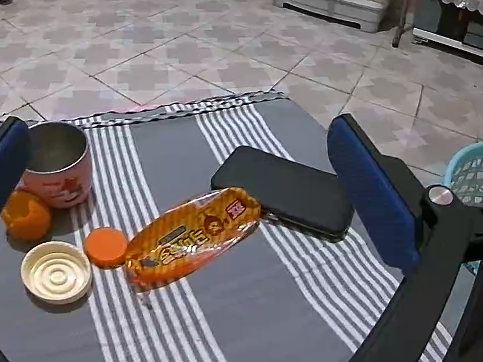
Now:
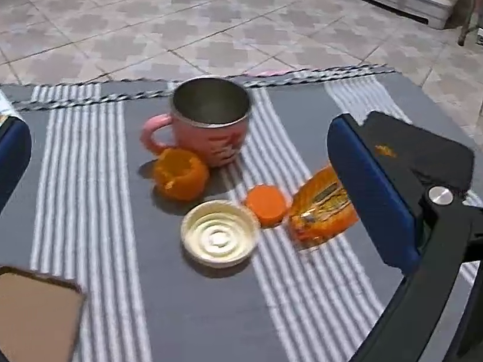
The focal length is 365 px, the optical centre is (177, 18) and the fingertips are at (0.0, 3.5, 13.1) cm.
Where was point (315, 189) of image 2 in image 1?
[160, 232]
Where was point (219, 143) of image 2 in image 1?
[54, 188]
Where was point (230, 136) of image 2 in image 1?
[64, 181]
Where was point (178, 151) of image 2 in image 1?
[21, 194]
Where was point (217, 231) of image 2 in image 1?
[57, 270]
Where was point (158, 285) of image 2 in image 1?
[4, 316]
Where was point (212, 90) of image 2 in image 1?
[57, 135]
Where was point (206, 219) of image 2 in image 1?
[47, 258]
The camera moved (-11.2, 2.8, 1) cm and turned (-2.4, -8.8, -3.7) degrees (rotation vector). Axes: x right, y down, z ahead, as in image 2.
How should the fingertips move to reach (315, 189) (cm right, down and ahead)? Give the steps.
Same point in image 1: (160, 232)
Lens distortion: too large to triangulate
Depth ~ 29.7 cm
Right of the camera ~ 13.0 cm
Down from the camera ~ 16.0 cm
Offset = (right, down, depth) - fingertips = (13.0, 16.0, 29.7) - (0.0, 3.5, 13.1) = (13.0, 12.5, 16.6) cm
Is that point where the fingertips would close? no
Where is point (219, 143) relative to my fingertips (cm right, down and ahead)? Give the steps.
Same point in image 1: (54, 188)
Lens distortion: too large to triangulate
Depth ~ 30.6 cm
Right of the camera ~ 3.7 cm
Down from the camera ~ 10.9 cm
Offset = (right, down, depth) - fingertips = (3.7, 10.9, 30.6) - (0.0, 3.5, 13.1) = (3.7, 7.4, 17.5) cm
Is that point where the fingertips would close? no
